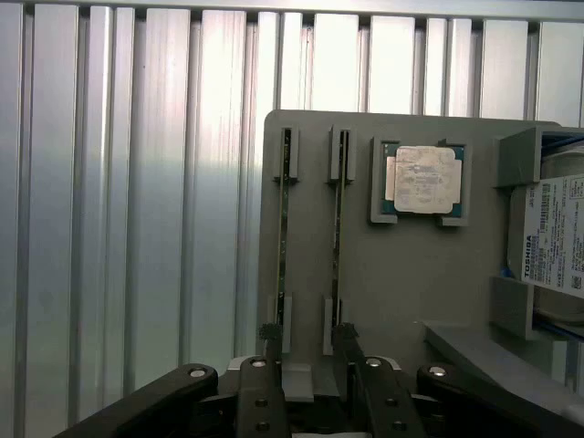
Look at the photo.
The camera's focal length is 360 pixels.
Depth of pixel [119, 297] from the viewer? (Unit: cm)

25.7

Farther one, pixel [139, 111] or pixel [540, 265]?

pixel [139, 111]

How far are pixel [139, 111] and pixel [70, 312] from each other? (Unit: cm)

15.3

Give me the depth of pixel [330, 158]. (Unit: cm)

23.2

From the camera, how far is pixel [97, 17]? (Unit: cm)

25.3

